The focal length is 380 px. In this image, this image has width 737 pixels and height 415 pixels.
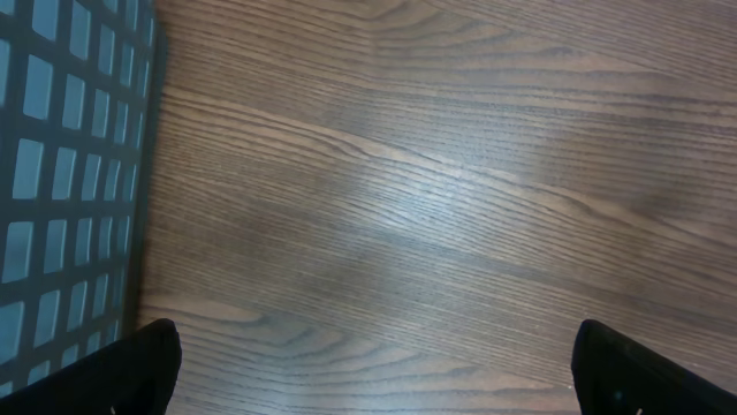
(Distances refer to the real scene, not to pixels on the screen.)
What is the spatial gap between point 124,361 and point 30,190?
144mm

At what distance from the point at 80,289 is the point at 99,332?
4.4cm

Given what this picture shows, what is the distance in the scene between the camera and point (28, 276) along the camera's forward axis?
6.75 inches

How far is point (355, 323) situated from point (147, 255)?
0.589 ft

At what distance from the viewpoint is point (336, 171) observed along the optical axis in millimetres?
310

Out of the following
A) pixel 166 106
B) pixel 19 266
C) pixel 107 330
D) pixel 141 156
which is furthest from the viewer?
pixel 166 106

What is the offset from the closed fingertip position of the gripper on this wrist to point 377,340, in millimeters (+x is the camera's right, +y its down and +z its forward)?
(7, 76, 216)

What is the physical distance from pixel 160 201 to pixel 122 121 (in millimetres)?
86

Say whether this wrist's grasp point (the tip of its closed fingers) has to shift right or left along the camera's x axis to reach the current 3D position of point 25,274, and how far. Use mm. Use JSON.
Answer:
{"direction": "left", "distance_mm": 157}

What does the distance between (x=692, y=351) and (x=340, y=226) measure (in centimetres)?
32.3

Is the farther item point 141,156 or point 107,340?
point 141,156

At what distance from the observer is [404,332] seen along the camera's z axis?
312 millimetres

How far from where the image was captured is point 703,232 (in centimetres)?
32.2

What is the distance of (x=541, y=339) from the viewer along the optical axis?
1.038ft

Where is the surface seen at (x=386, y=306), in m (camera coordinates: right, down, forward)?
(0.014, 0.081, 0.312)

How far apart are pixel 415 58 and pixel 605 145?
7.08 inches

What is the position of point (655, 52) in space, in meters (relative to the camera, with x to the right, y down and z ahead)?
(0.249, -0.136, 0.322)

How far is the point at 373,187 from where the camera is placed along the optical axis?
31.2 centimetres

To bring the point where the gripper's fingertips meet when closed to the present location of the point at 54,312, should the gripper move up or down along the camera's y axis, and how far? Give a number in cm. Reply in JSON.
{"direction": "down", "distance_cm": 2.0}

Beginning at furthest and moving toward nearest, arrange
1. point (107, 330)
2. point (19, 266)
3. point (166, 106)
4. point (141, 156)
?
1. point (166, 106)
2. point (141, 156)
3. point (107, 330)
4. point (19, 266)

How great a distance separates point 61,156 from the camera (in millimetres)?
185

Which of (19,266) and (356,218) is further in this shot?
(356,218)

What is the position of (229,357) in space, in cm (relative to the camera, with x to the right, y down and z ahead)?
(-11.6, 12.3, 30.7)

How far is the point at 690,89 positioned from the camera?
0.323 m

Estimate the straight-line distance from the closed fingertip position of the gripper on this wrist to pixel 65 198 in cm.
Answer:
18.7

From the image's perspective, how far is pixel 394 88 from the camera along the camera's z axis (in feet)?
1.026

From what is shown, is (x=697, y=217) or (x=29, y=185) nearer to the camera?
(x=29, y=185)
